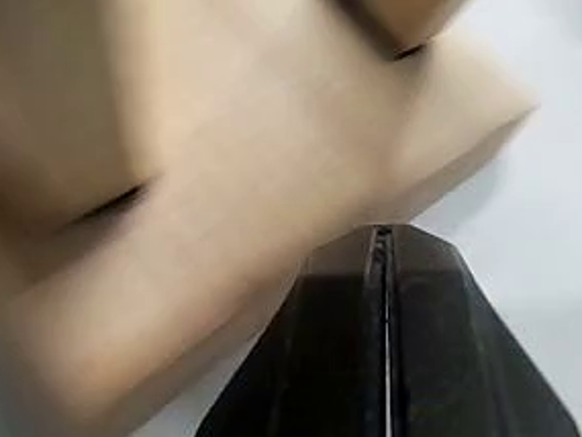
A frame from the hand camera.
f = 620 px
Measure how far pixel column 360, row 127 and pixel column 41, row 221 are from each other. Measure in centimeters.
Roughly 7.1 centimetres

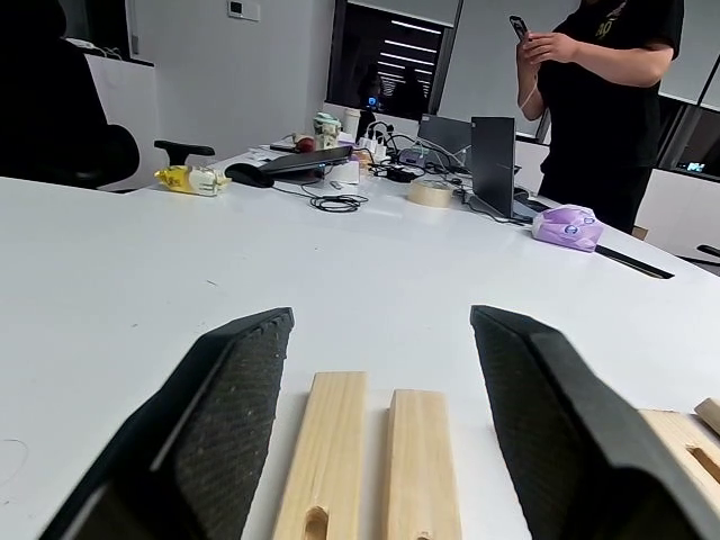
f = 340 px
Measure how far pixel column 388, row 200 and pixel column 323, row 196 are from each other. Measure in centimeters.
Roughly 17.9 centimetres

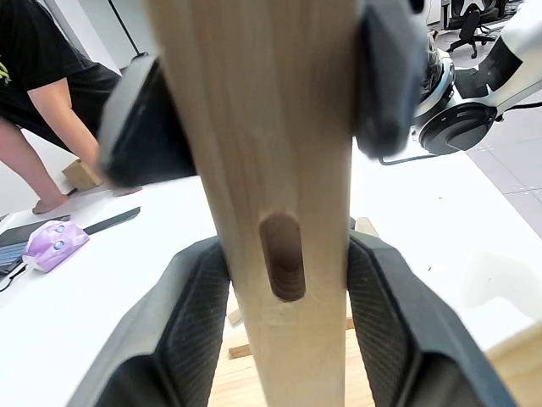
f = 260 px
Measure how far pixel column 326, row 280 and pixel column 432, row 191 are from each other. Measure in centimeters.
Roughly 41.7 centimetres

